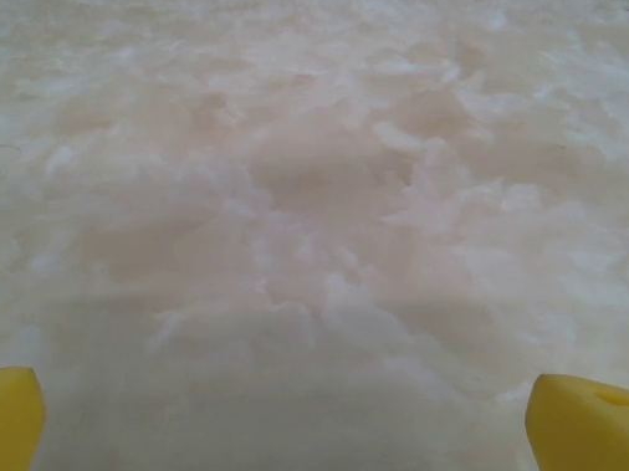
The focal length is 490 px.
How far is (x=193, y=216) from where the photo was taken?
0.200 m

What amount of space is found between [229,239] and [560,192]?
0.463ft

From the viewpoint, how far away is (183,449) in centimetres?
14.7

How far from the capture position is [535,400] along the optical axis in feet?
0.319

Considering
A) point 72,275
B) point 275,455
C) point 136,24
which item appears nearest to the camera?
point 275,455

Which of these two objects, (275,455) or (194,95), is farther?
(194,95)

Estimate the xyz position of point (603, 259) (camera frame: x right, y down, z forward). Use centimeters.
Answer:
(11.0, 0.9, 19.4)

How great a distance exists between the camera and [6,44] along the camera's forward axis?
10.70 inches

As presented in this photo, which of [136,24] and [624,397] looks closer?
[624,397]

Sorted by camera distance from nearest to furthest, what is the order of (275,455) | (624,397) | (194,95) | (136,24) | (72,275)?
(624,397) < (275,455) < (72,275) < (194,95) < (136,24)

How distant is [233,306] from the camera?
17.6 centimetres

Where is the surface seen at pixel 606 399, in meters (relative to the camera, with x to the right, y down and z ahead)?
(0.047, 0.027, 0.084)

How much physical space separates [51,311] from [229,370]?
0.230 ft

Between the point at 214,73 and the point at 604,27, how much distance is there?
9.04 inches

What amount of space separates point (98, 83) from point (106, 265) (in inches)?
4.69

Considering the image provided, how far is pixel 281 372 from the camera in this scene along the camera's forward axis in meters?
0.163

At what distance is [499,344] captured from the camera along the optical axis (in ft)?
0.563

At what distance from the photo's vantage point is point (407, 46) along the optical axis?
277 mm

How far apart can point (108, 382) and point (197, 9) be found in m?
0.236

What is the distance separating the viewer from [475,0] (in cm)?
30.9

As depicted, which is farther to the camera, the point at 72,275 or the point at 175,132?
the point at 175,132

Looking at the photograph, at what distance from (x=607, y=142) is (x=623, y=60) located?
2.87 inches

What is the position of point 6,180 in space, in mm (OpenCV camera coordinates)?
(-138, -24, 209)
